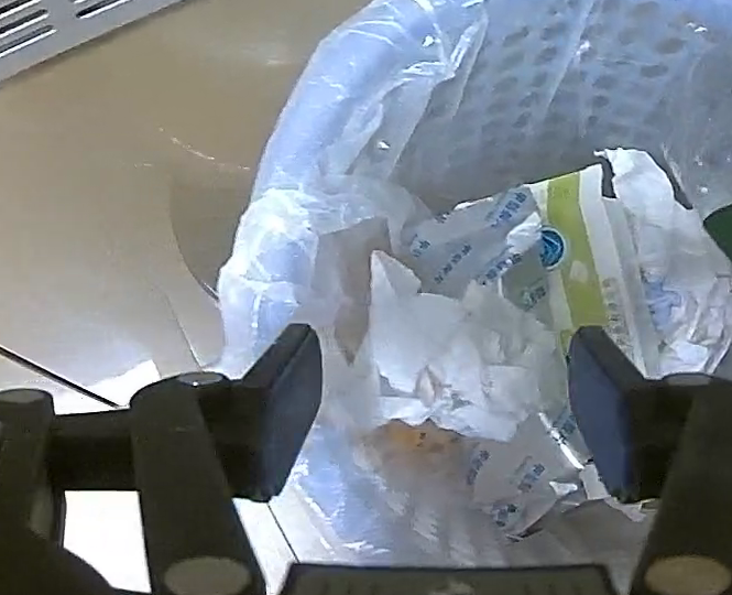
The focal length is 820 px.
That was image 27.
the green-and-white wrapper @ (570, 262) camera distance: 32.1 cm
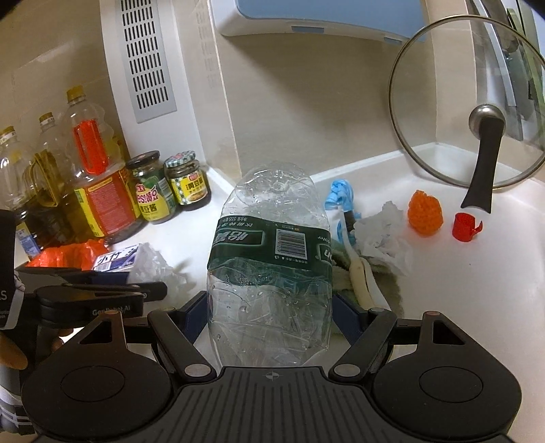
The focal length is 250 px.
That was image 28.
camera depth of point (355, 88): 32.0 cm
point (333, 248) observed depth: 26.0 cm
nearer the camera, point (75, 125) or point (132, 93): point (75, 125)
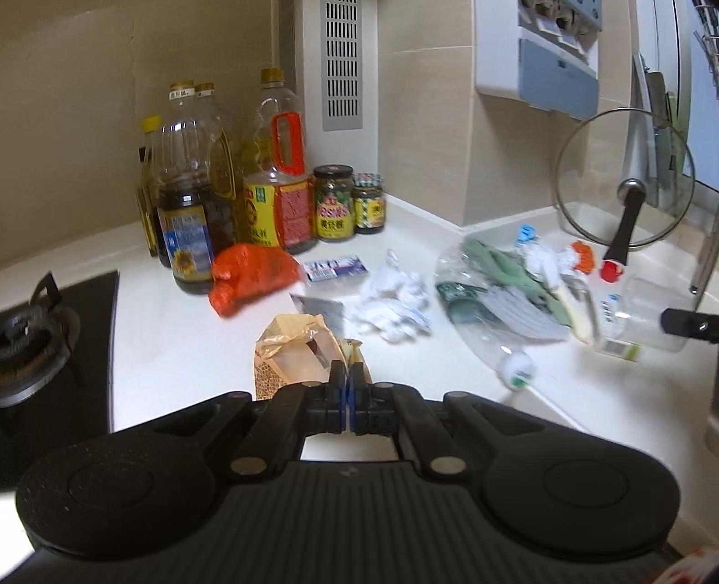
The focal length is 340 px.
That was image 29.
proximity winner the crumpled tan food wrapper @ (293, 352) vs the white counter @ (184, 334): the crumpled tan food wrapper
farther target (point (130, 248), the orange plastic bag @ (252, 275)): point (130, 248)
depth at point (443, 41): 38.6 cm
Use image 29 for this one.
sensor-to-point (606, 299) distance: 39.0 cm
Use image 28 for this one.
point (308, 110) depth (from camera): 30.6 cm
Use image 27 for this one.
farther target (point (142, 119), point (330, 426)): point (142, 119)
